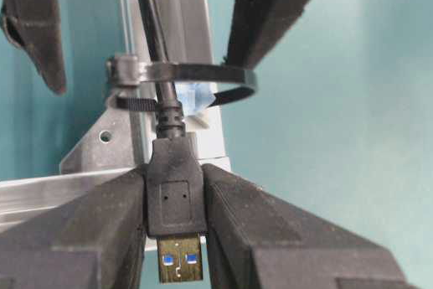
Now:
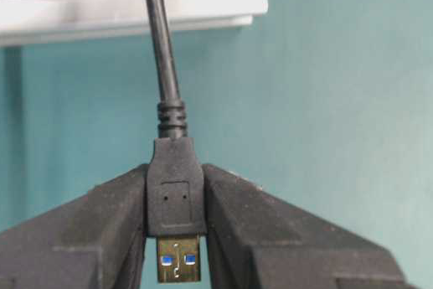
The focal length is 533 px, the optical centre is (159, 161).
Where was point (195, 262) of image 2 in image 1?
moved
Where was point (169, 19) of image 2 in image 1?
hidden
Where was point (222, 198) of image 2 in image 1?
on the gripper
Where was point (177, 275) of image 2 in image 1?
moved
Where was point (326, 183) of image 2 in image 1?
out of view
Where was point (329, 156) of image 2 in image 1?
out of view
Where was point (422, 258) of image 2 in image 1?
out of view
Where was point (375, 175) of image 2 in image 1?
out of view
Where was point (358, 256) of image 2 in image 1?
on the gripper
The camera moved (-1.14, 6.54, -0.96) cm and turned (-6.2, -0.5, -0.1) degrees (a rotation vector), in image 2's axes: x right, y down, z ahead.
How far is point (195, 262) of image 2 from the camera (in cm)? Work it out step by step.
In image 1: it moved, so can't triangulate
Depth by eye ≈ 12.7 cm
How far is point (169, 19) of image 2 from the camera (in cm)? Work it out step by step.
In image 1: hidden, so can't triangulate
Depth by eye ≈ 19.9 cm
